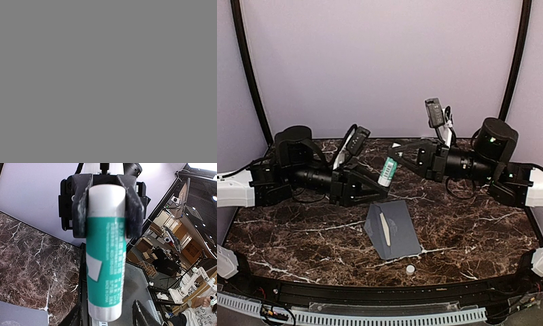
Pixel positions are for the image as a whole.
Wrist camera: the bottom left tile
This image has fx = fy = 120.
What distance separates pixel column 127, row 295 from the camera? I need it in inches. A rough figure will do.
~23 in

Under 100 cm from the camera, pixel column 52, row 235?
Yes

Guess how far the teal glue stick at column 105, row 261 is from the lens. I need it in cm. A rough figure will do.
~6 cm

